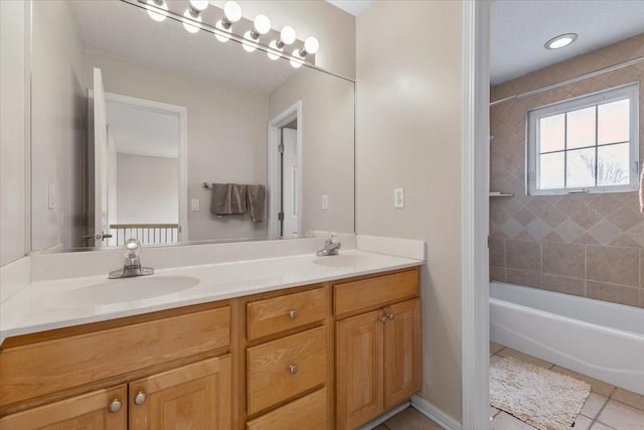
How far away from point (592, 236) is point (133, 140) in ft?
10.8

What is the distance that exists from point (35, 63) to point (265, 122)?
936 mm

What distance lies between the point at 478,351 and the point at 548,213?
6.48 ft

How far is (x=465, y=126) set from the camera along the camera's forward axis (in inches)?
51.1

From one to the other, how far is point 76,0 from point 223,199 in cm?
100

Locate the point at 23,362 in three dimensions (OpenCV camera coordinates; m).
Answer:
(-0.69, 0.34, 0.65)

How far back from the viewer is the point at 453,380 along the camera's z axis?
137 cm

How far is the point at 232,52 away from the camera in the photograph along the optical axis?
1.52m

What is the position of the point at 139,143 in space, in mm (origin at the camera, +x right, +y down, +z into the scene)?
(-850, -333, 1308)

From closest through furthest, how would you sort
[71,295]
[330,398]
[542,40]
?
[71,295]
[330,398]
[542,40]

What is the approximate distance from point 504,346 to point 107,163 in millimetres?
2813

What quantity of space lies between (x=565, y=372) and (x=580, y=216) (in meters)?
1.30

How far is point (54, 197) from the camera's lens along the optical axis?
1076mm

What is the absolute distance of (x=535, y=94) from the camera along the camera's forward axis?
8.51 ft

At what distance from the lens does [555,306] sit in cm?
249

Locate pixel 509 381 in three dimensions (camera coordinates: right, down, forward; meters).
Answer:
(1.16, 1.03, 1.74)

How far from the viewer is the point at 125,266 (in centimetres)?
112

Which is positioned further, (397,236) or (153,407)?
(397,236)

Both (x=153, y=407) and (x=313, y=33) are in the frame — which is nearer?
(x=153, y=407)

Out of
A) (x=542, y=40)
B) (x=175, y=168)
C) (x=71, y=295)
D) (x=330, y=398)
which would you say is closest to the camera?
(x=71, y=295)

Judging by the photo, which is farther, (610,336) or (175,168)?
(610,336)

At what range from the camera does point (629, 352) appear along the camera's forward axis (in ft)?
5.31

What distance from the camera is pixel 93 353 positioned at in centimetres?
72
